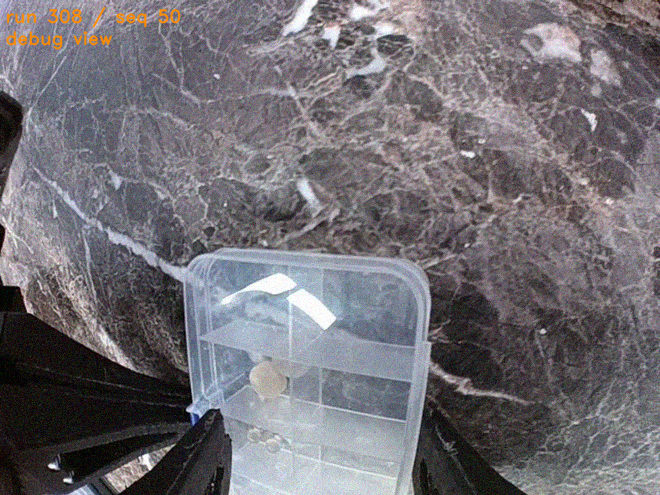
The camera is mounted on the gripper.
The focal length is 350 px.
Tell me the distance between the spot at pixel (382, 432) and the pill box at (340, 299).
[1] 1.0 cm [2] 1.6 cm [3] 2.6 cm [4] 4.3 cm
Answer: 4
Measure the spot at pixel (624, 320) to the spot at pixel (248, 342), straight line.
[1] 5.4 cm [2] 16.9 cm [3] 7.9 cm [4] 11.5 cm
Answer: 4
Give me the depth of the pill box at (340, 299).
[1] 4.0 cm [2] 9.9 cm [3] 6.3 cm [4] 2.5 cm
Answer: 2
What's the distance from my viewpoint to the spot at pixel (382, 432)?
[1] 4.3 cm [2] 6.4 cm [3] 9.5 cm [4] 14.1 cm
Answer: 3
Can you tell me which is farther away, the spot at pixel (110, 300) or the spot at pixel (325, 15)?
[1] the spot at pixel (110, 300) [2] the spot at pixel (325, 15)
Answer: 1
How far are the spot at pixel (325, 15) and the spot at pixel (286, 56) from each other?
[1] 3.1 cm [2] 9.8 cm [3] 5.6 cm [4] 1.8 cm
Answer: 4
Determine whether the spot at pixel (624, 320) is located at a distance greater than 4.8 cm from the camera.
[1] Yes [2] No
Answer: 1
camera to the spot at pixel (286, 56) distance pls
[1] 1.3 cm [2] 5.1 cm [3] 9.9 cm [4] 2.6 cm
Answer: 3
